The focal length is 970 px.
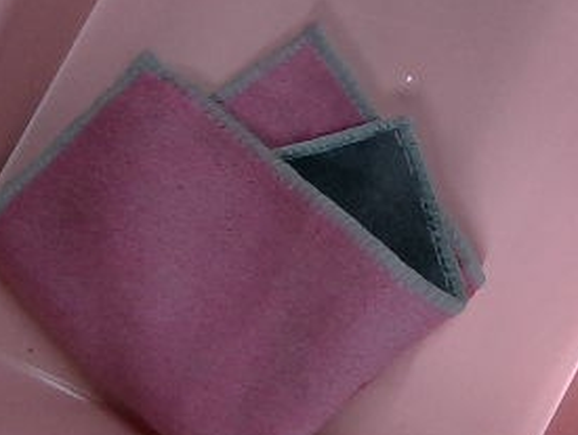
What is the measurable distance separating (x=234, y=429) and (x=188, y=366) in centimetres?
2.7

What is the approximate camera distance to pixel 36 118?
1.179 feet

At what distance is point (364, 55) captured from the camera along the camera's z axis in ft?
1.179

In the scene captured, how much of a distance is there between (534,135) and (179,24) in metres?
0.138

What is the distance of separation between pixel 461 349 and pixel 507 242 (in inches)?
1.76

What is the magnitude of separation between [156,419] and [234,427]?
3.0 centimetres

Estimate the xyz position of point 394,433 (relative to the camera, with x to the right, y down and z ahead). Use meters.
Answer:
(0.040, 0.082, 0.371)

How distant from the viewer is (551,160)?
0.364 metres

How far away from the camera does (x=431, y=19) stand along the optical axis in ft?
1.175

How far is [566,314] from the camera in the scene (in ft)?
1.213

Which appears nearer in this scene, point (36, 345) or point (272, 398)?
point (272, 398)

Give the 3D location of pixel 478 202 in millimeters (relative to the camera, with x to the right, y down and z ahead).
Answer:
(72, -5, 365)

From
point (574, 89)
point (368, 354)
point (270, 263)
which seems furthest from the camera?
point (574, 89)

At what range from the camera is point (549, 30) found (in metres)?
0.360

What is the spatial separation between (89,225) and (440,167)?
127 mm

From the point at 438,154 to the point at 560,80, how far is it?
5.5 cm

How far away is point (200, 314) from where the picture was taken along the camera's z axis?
13.44 inches

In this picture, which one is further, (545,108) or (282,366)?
(545,108)

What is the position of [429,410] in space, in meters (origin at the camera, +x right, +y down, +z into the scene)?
(0.054, 0.074, 0.370)

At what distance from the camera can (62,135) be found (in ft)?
1.159

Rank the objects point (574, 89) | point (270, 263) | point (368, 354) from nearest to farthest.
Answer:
point (368, 354) < point (270, 263) < point (574, 89)

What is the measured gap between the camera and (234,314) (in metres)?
0.338

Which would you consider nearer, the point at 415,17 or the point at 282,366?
the point at 282,366
